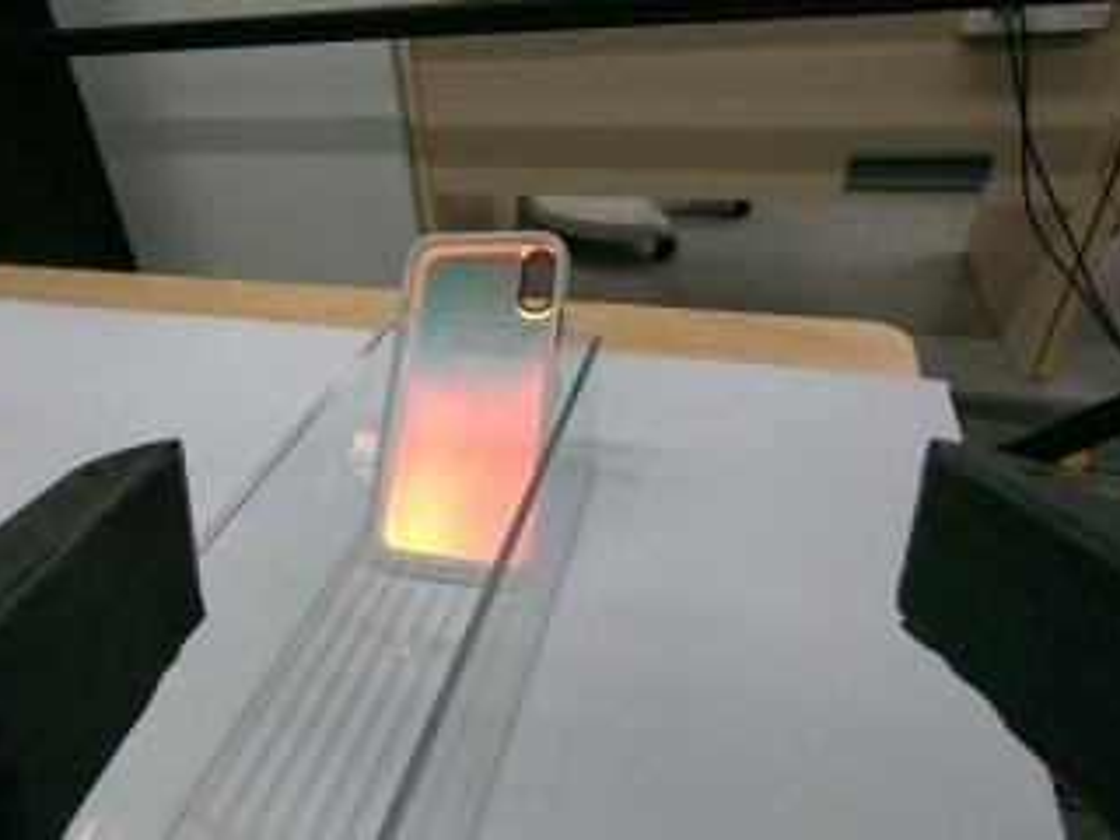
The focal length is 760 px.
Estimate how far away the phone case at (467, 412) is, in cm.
33.0
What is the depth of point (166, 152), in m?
1.681
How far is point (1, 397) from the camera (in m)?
0.475
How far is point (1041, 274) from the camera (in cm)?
135.9
